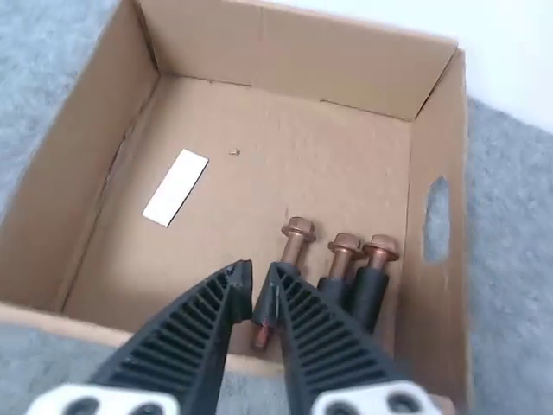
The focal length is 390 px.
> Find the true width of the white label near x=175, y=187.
0.019 m
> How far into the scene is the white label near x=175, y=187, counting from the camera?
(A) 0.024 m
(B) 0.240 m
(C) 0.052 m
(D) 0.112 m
B
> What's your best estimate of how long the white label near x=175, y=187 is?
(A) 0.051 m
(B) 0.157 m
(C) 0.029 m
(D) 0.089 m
A
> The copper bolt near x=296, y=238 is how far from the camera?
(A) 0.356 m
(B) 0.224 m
B
